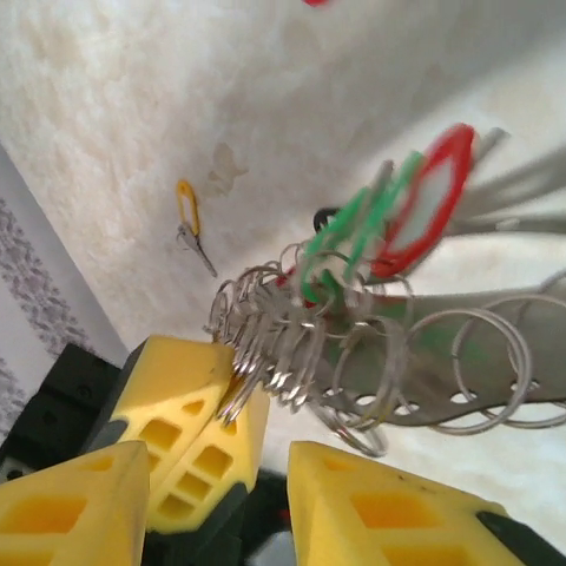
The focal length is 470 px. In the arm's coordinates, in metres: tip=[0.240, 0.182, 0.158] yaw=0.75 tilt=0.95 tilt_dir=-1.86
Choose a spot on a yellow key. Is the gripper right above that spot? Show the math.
Yellow key: at (188, 212)
Where the gripper would land: (562, 172)
Error right in the picture ≈ -0.209 m
Error up in the picture ≈ -0.155 m
Picture right, in the arm's axes = (cos(yaw), sin(yaw)) = (cos(0.75), sin(0.75)) = (0.732, 0.682)
Picture up, in the arm's axes = (-sin(yaw), cos(yaw)) = (-0.682, 0.732)
Move = error right × picture right + error up × picture up = -0.209 × (0.732, 0.682) + (-0.155) × (-0.682, 0.732) = (-0.047, -0.256) m
Target = tip + move = (0.240, 0.182) + (-0.047, -0.256) = (0.193, -0.074) m
Distance to move = √((-0.047)² + (-0.256)²) = 0.260 m
Lined up (within 0.02 m)? 0.260 ≥ 0.02, so no
